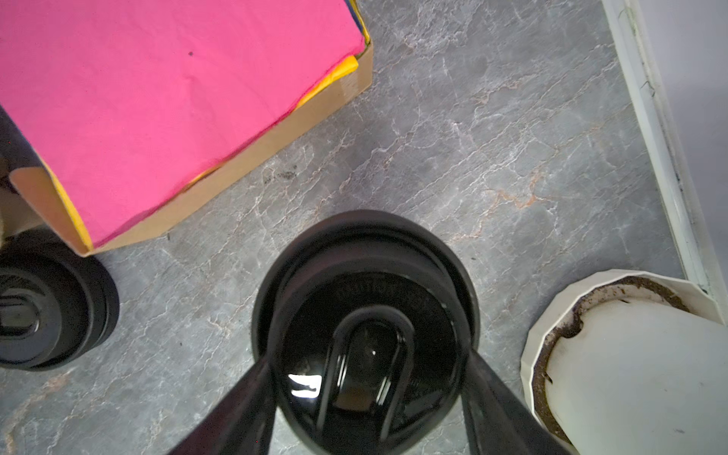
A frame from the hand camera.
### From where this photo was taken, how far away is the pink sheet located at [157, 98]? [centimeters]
14.5 centimeters.

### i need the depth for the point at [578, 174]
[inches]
8.0 inches.

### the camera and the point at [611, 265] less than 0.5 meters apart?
Yes.

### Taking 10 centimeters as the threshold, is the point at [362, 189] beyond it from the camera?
Yes.

